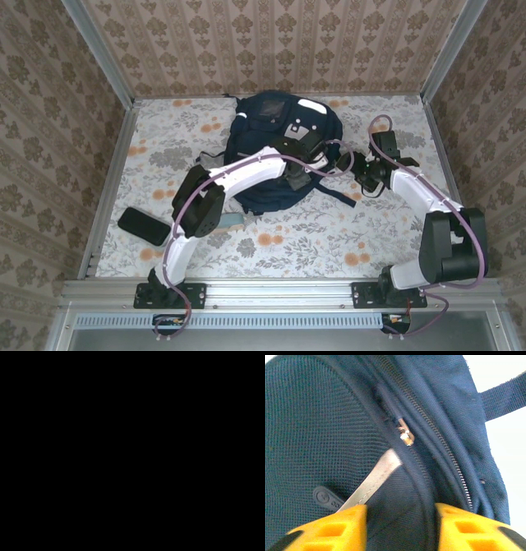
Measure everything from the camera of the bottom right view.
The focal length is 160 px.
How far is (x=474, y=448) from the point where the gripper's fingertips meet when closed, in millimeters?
58

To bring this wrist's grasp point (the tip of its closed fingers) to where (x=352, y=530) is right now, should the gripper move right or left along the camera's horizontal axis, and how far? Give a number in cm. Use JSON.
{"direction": "left", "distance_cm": 2.0}

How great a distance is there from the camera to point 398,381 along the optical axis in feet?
0.282

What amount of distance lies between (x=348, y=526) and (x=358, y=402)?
0.196 ft

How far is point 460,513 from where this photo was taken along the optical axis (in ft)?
0.248

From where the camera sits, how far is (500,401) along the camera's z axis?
12.3cm

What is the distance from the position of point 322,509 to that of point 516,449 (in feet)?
0.490

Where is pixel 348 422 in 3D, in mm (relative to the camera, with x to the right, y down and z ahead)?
(-26, -17, 87)

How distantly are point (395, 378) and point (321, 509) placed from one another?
89mm

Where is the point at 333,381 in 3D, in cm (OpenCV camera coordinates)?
(-3.5, -3.9, 8.6)

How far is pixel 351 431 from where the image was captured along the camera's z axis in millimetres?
88

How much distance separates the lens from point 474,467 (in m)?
0.094

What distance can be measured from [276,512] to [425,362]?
137 millimetres

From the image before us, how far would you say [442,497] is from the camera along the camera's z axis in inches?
3.60

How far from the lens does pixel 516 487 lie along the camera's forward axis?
130 mm

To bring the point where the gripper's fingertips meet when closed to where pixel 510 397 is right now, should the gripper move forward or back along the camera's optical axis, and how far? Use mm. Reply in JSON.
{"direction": "forward", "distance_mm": 27}

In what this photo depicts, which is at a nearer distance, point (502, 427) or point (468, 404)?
point (468, 404)

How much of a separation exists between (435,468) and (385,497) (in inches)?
1.26

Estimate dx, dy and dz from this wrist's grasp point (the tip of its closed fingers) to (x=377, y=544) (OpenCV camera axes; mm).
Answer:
(-13, 21, 1)

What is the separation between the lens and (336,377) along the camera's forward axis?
0.085m

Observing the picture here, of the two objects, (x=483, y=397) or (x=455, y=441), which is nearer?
(x=455, y=441)

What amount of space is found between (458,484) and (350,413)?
70 mm

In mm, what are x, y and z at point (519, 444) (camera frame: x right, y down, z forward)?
(98, -8, 125)

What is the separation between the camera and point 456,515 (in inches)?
2.90
